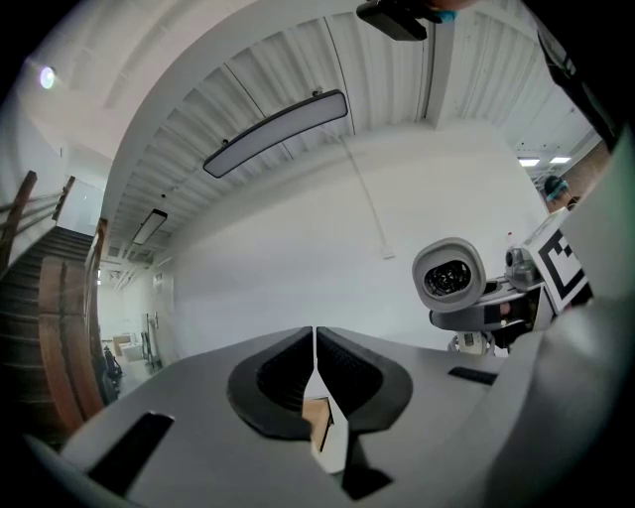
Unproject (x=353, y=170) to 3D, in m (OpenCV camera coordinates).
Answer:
(0.336, -0.757, 1.223)

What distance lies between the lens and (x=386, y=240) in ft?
3.404

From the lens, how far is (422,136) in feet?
3.509

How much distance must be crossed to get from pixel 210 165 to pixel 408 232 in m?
1.610

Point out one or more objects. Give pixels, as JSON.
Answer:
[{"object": "hair dryer", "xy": [448, 276]}]

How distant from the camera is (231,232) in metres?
1.555

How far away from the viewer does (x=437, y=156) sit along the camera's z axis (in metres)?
0.999

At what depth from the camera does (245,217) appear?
5.001ft

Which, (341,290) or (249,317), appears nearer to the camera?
(341,290)

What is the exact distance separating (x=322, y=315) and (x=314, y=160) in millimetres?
1456

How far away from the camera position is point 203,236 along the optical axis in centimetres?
173.9

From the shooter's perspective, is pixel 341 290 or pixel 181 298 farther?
pixel 181 298

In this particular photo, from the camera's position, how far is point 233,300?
4.537 feet

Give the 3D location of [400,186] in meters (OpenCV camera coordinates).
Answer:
(0.687, -0.559, 1.071)

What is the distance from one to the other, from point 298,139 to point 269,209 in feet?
2.524

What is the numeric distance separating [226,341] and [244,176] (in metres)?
1.884

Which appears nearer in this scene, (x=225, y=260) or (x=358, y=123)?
(x=358, y=123)

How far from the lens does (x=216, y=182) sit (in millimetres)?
1504
